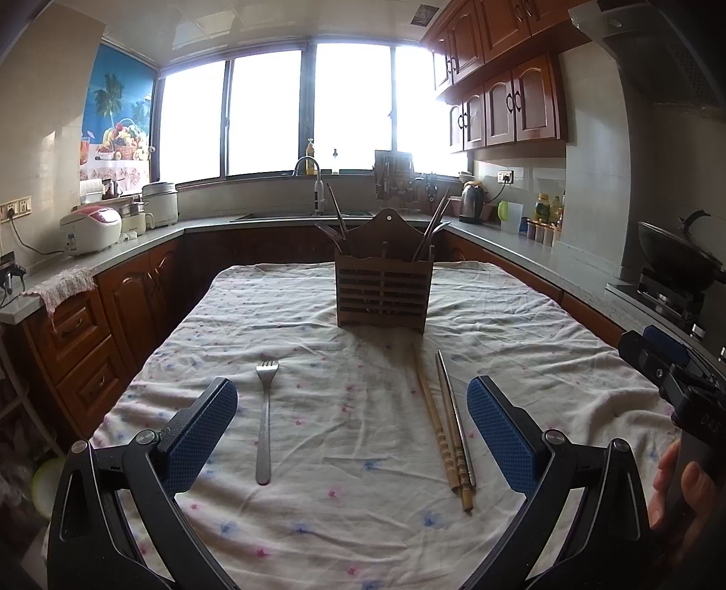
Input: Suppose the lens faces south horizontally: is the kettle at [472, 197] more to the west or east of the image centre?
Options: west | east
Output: west
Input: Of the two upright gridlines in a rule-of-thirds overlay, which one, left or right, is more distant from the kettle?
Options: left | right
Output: left
